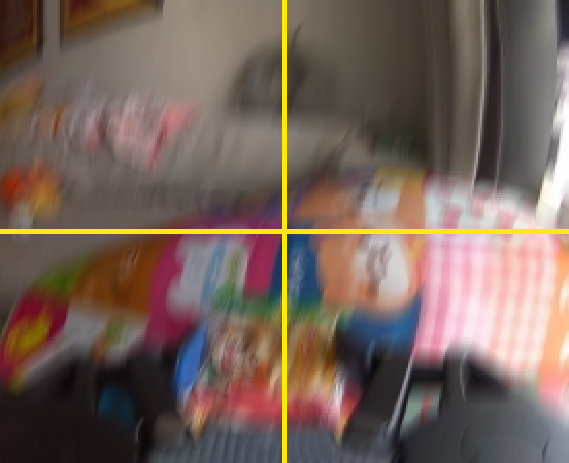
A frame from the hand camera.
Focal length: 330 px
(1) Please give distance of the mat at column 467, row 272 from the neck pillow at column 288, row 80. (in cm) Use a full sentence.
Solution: The Euclidean distance from the mat at column 467, row 272 to the neck pillow at column 288, row 80 measures 93.1 cm.
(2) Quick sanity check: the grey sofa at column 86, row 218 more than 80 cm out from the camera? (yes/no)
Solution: yes
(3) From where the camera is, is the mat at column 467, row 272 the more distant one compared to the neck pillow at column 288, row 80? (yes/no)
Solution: no
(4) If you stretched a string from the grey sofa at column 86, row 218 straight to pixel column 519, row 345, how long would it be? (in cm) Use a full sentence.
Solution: A straight line from the grey sofa at column 86, row 218 to pixel column 519, row 345 would be 129.7 cm long.
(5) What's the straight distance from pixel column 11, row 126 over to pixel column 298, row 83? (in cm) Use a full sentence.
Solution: In the real scene, pixel column 11, row 126 and pixel column 298, row 83 are separated by 162.2 cm, point to point.
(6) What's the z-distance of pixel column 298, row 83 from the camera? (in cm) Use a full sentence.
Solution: Pixel column 298, row 83 has a depth from the camera of 106.3 cm.
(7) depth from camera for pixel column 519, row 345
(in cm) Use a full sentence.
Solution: The camera sees pixel column 519, row 345 at a depth of 34.8 cm.
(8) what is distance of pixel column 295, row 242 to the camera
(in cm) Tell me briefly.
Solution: Pixel column 295, row 242 is at a depth of 46.2 cm.
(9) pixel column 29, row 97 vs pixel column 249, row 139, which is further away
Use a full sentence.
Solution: Of pixel column 29, row 97 and pixel column 249, row 139, the more remote from the camera is pixel column 29, row 97.
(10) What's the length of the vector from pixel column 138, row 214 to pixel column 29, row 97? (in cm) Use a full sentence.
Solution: Pixel column 29, row 97 lies at a distance from pixel column 138, row 214 of about 124.0 cm.
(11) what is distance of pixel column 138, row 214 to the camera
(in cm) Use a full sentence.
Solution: The distance between the lens and pixel column 138, row 214 is 107.3 cm.
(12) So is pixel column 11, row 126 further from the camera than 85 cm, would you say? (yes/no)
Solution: yes
